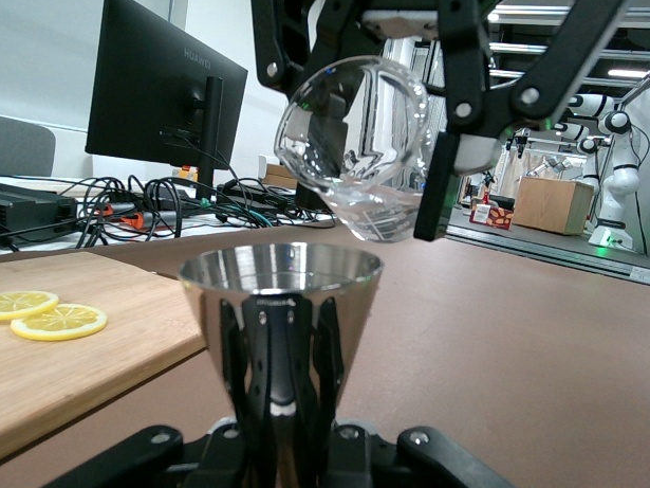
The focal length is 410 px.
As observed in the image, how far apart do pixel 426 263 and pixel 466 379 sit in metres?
0.519

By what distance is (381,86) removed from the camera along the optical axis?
14.7 centimetres

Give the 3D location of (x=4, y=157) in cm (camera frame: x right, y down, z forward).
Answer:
(-137.3, -37.2, 173.8)

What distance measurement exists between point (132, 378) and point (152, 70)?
2.756 ft

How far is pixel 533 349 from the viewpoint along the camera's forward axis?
18.36 inches

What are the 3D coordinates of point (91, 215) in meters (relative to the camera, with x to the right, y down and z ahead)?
(-0.349, -0.043, 0.607)

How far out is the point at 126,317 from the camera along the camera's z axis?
328 mm

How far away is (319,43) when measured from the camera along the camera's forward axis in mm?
184

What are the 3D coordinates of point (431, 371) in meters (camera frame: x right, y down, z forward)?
(0.096, 0.114, 0.367)

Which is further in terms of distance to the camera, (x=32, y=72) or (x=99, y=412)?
(x=32, y=72)

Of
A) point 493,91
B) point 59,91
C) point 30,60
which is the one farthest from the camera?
point 59,91

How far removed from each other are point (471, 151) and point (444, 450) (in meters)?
0.103

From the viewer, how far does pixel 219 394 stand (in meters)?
0.275

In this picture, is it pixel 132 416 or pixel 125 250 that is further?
pixel 125 250

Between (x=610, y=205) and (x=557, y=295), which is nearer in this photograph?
(x=557, y=295)

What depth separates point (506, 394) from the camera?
0.349 meters

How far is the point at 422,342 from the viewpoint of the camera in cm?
43.2

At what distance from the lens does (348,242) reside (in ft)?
3.153

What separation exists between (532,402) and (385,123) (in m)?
0.304

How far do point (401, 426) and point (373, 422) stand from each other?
0.019 meters

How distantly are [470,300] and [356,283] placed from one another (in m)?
0.594

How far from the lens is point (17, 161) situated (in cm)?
177.7

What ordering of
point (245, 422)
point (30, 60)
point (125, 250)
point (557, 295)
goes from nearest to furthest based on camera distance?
point (245, 422) → point (125, 250) → point (557, 295) → point (30, 60)
